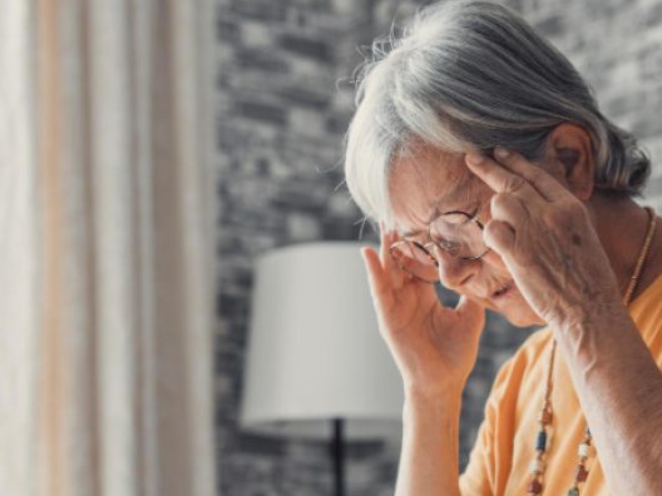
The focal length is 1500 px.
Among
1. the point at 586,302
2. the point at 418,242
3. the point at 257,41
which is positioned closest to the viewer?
the point at 586,302

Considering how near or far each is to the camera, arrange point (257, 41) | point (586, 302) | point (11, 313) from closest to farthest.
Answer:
point (586, 302) < point (11, 313) < point (257, 41)

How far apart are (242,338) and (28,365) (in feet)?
2.03

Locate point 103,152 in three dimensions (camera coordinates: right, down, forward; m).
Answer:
(-0.49, -0.21, 3.26)

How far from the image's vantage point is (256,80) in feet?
12.2

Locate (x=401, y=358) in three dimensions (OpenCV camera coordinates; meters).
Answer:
(0.09, 0.13, 1.81)

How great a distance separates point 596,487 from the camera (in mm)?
1512

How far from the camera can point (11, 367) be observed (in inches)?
122

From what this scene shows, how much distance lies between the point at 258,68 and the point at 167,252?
0.59 meters

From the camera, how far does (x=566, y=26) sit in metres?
3.51

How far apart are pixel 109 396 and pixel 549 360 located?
62.9 inches

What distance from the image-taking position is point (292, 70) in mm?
3781

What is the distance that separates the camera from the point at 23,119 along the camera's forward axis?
3.19 metres

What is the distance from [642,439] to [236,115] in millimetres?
2467

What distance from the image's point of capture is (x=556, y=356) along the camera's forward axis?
5.62 ft

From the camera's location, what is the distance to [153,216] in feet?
11.2

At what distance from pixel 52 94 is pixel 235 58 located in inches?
22.3

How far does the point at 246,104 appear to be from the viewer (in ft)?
12.1

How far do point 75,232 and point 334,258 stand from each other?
1.81 ft

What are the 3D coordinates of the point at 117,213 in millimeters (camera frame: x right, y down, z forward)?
(-456, -73, 3225)

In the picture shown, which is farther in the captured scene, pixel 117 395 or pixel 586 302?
pixel 117 395

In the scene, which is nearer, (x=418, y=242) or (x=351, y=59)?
(x=418, y=242)

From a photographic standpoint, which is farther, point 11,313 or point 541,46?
point 11,313
